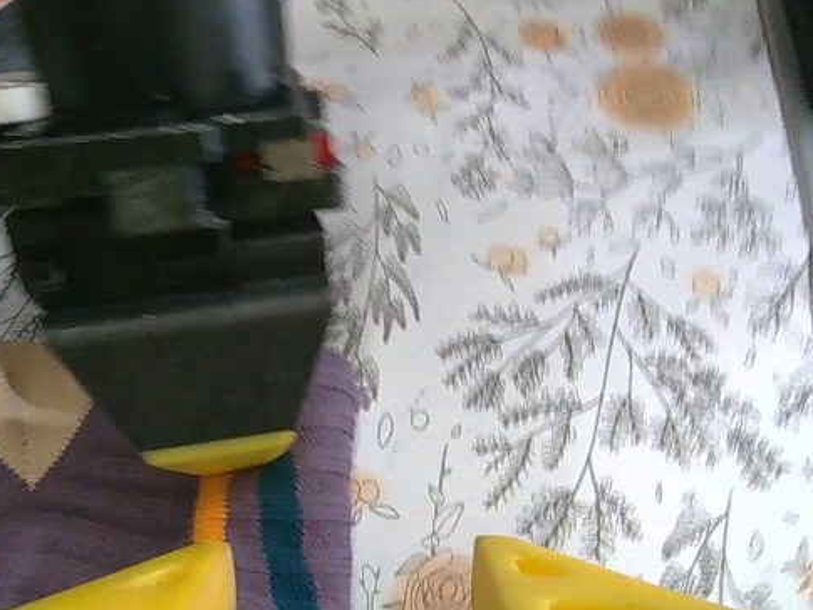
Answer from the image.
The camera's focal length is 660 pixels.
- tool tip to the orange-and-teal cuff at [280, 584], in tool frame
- left 0.015m; down 0.047m; forward 0.041m
